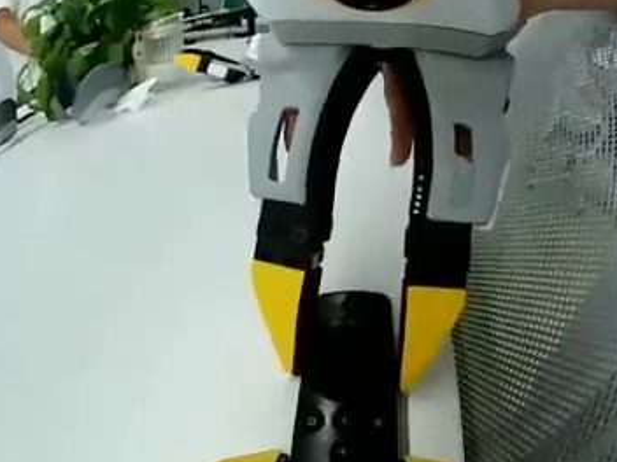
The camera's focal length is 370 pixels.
So how far away from us is the surface at (347, 214) in this picture? -> about 24.9 cm
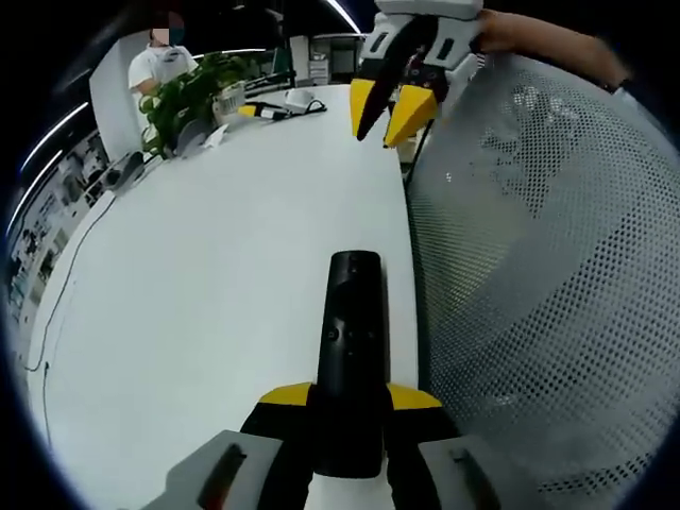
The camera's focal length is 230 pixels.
So how far away from us is the surface at (293, 330) in this picture? -> about 14.5 cm
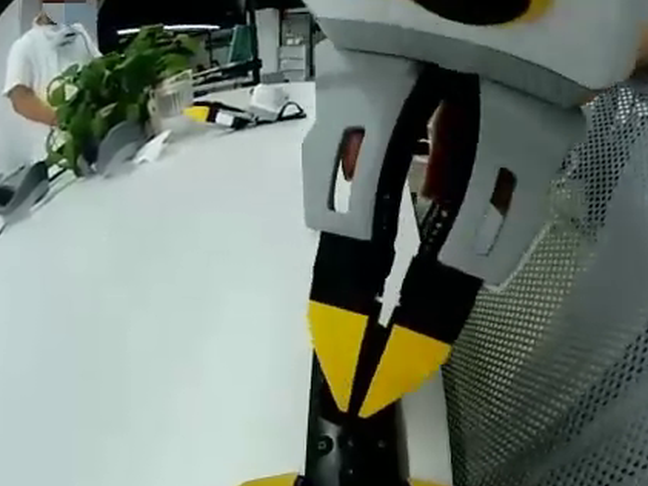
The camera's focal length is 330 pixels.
So how far away from us is the surface at (402, 246) in this picture? -> about 24.0 cm
